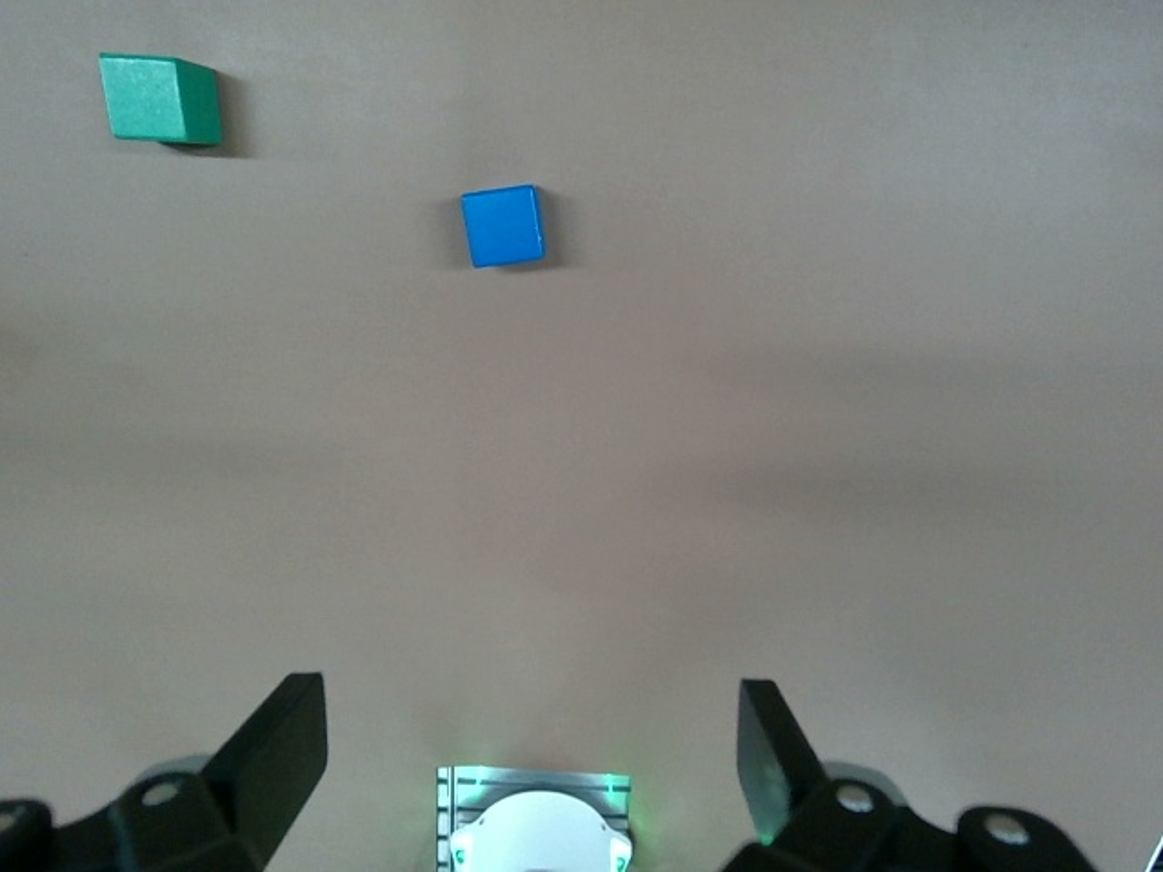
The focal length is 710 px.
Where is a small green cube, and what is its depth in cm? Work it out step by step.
Position in the image: (159, 99)
Edges: (158, 140), (163, 57)
Size in the image = √((163 − 158)² + (140 − 57)²) = 83 px
Real size ≈ 5.0 cm
Depth = focal length × real size ÷ size in the image = 710 × 5.0 ÷ 83 = 42.8 cm
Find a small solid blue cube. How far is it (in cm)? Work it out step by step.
Position in the image: (502, 218)
Edges: (498, 190), (509, 264)
Size in the image = √((509 − 498)² + (264 − 190)²) = 75 px
Real size ≈ 4.9 cm
Depth = focal length × real size ÷ size in the image = 710 × 4.9 ÷ 75 = 46.4 cm
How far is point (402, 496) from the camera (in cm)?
59.8
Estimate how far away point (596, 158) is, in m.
0.51
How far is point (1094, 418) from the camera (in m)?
0.58
